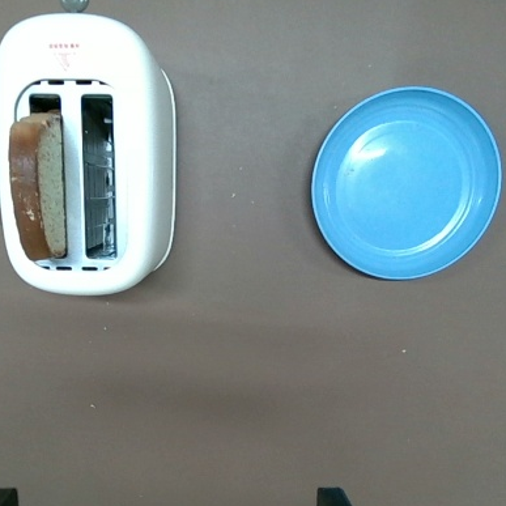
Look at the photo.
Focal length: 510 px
### Which side of the toaster do I nudge, right or left, so it ends up farther from the middle of the image?
Right.

### Which side edge of the image, right or left, would the toaster reach if pushed sideways along the longest route out?
Right.

